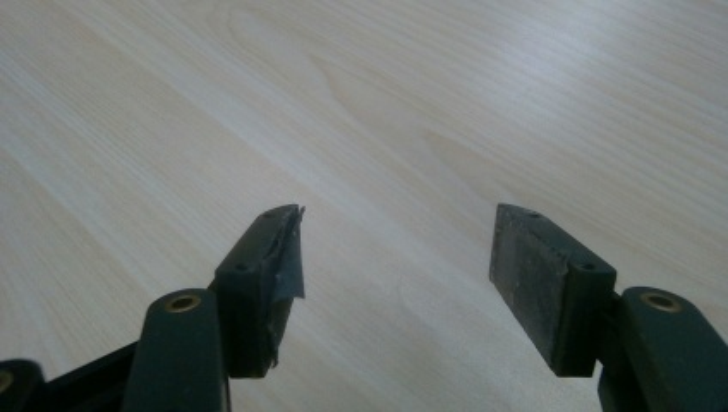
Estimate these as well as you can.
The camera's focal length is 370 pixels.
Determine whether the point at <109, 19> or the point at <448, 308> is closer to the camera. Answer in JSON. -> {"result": "point at <448, 308>"}
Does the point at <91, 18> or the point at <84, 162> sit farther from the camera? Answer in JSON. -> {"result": "point at <91, 18>"}
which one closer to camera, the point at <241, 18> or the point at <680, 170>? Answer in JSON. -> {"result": "point at <680, 170>"}
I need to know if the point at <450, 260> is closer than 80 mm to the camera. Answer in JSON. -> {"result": false}
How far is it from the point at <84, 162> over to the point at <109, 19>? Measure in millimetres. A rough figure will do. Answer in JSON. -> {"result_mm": 111}
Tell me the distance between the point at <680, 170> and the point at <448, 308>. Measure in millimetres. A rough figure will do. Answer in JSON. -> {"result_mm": 146}
